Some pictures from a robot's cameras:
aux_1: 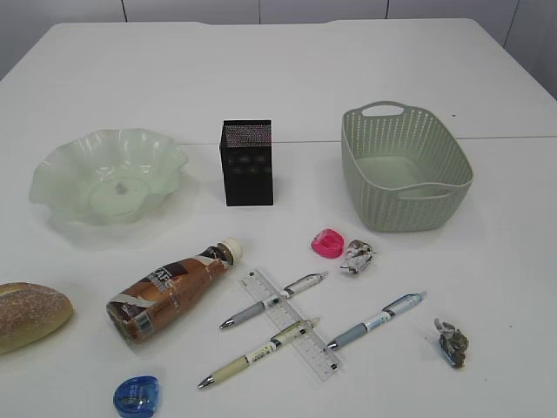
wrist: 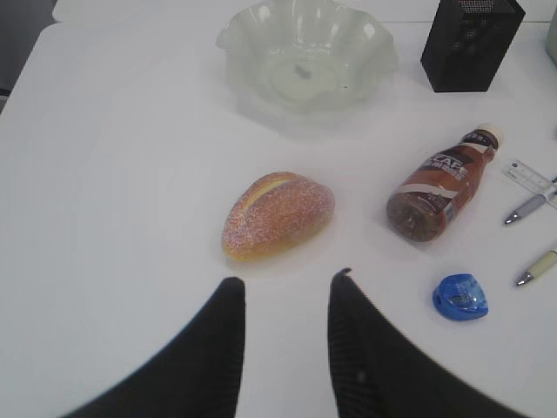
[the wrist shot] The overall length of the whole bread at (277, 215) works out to 11 centimetres.
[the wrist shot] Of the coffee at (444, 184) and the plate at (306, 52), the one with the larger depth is the plate.
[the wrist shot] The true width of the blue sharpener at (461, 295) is 4 centimetres.
